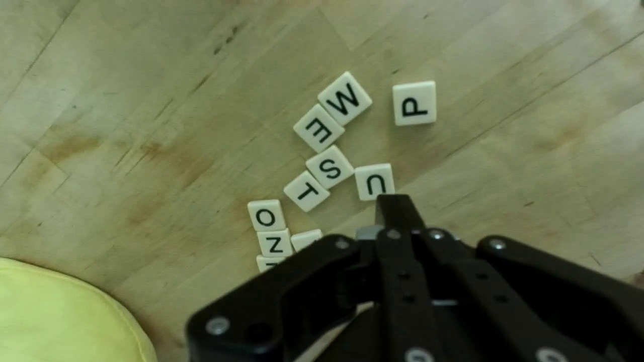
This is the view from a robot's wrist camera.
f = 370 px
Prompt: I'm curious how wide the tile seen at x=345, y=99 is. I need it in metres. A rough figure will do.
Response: 0.02

